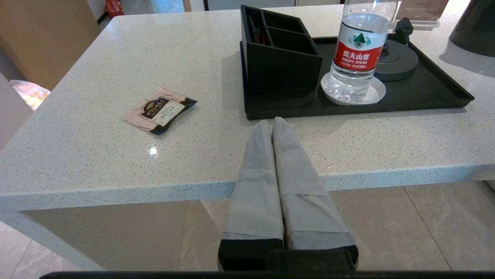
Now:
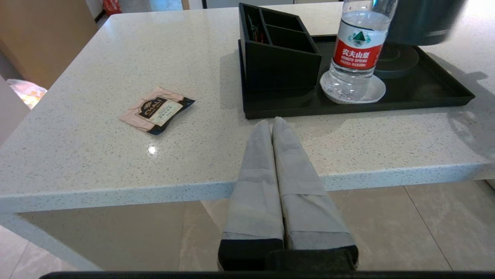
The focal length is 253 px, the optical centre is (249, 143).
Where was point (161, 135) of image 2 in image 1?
[163, 135]
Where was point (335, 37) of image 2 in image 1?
[335, 39]
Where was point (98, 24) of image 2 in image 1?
[101, 26]
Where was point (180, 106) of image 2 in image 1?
[182, 106]
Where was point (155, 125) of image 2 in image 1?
[158, 125]
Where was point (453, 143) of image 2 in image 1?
[452, 144]
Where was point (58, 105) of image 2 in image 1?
[62, 105]
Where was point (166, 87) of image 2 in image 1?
[169, 88]
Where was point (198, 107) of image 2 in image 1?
[200, 107]
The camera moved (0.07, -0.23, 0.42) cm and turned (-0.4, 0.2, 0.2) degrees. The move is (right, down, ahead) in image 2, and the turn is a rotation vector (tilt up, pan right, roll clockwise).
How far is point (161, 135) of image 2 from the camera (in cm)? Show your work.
In image 1: (163, 135)
Lens distortion: small
Without the rotation = (163, 135) rotated by (0.4, -0.2, -0.2) degrees = (162, 134)
Shift in x = 162 - 161 = 1 px, too small to triangulate
Estimated depth ≈ 36.7 cm
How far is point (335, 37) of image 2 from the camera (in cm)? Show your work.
In image 1: (335, 39)
Lens distortion: small
Without the rotation = (335, 39) rotated by (0.4, -0.2, -0.2) degrees = (334, 37)
Shift in x = 334 - 335 = -1 px, too small to triangulate
Estimated depth ≈ 54.5 cm
